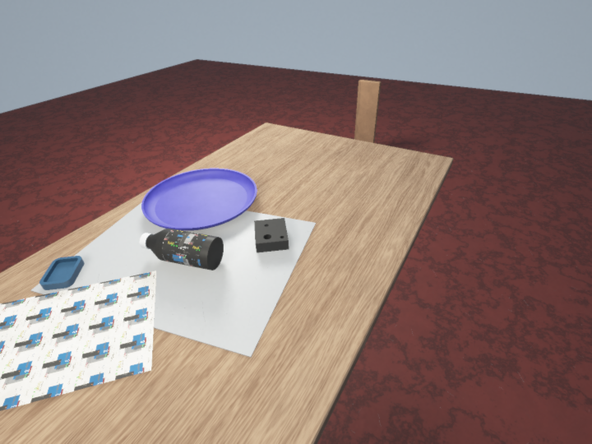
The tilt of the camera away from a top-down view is 54 degrees.
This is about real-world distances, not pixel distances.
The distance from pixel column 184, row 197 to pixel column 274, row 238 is 30 cm.
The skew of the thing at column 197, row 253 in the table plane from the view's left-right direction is 16 degrees.
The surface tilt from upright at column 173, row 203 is 90 degrees.
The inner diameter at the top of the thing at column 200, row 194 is 26 cm.
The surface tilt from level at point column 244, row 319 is 0 degrees.
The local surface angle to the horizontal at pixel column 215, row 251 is 90 degrees.
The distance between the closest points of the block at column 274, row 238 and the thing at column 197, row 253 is 6 cm.
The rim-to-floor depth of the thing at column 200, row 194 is 2 cm.
